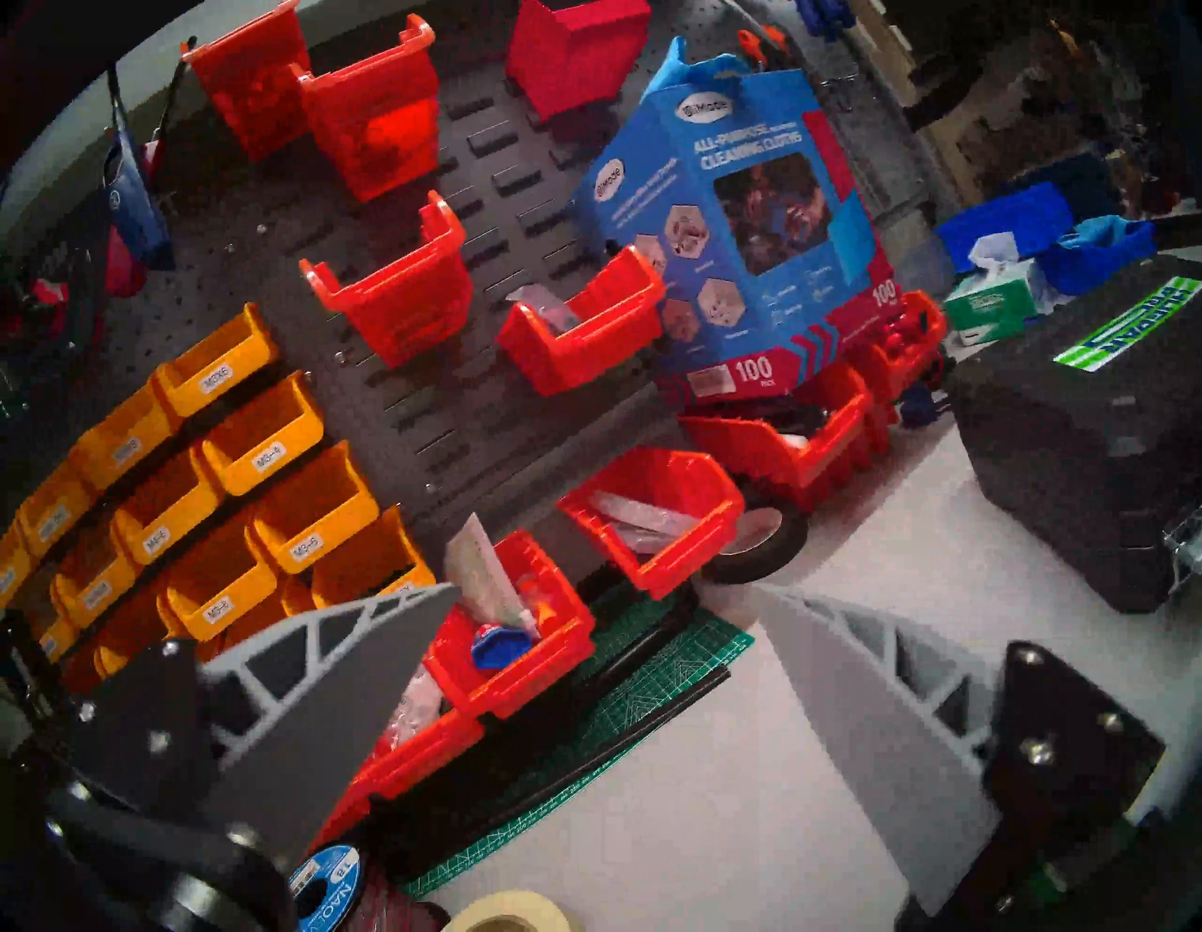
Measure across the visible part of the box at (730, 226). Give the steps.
Physical size ≈ 23.5 cm
Endpoints: (663, 87), (805, 379)
Size in the image = √((805 − 663)² + (379 − 87)²) = 325 px
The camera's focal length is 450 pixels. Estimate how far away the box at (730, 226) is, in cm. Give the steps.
Depth = focal length × physical size / size in the image = 450 × 23.5 / 325 = 32.5 cm
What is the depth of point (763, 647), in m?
0.351
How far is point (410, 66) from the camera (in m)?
0.282
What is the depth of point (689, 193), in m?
0.306
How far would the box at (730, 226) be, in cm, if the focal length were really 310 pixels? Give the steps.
Depth = focal length × physical size / size in the image = 310 × 23.5 / 325 = 22.4 cm
